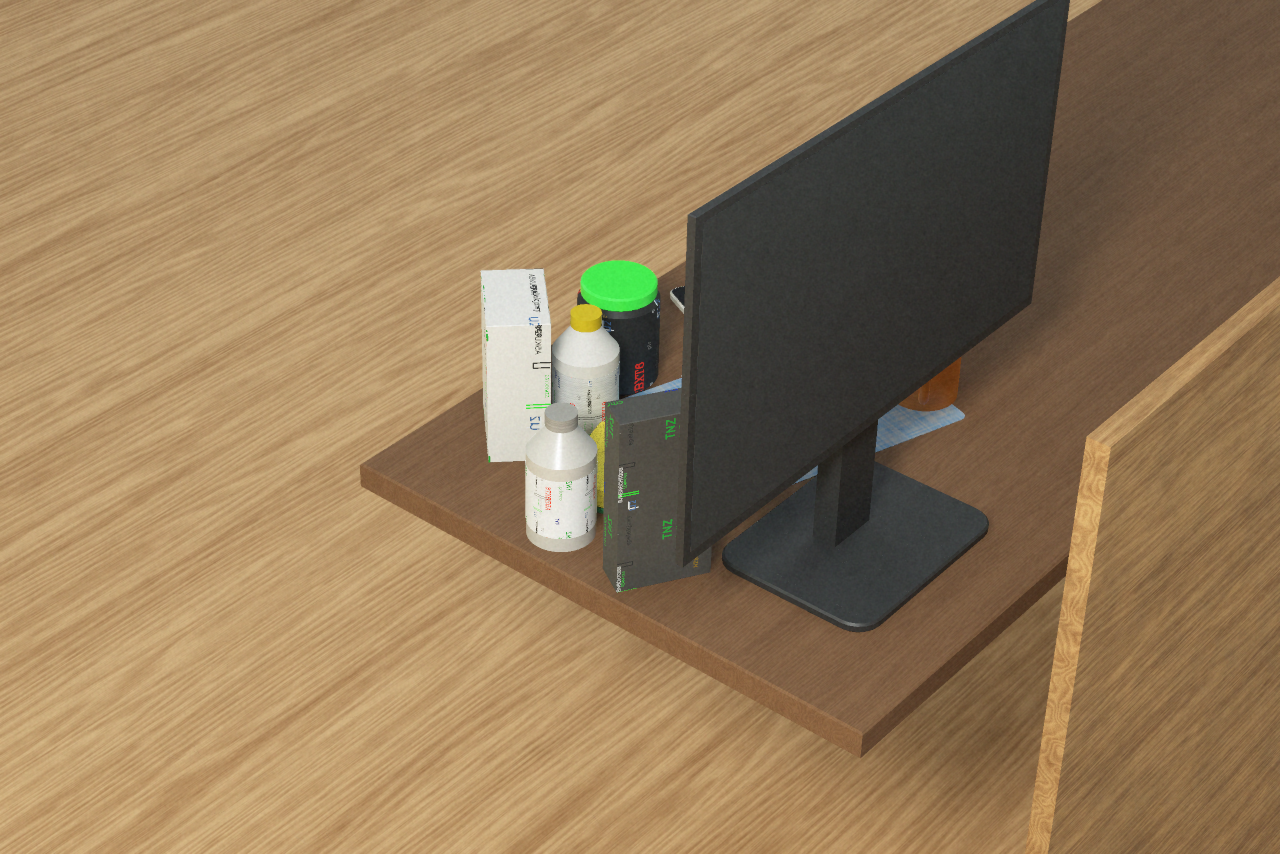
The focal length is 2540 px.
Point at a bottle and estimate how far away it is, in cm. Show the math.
Location: (561, 482)
Endpoints: (561, 402), (561, 551)
Span in pixels = 551 - 402 = 149 px
Real span ≈ 14.2 cm
Depth = focal length · real span / span in pixels = 2540 · 14.2 / 149 = 242.1 cm
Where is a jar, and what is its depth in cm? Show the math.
Location: (627, 317)
Endpoints: (603, 262), (656, 376)
Span in pixels = √((656 - 603)² + (376 - 262)²) = 126 px
Real span ≈ 12.6 cm
Depth = focal length · real span / span in pixels = 2540 · 12.6 / 126 = 254.0 cm
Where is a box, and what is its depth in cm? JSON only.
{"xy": [643, 492], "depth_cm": 222.2}
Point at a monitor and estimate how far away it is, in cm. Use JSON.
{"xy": [860, 321], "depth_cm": 216.9}
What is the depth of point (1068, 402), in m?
2.540
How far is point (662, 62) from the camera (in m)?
4.728
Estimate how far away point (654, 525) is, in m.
2.248
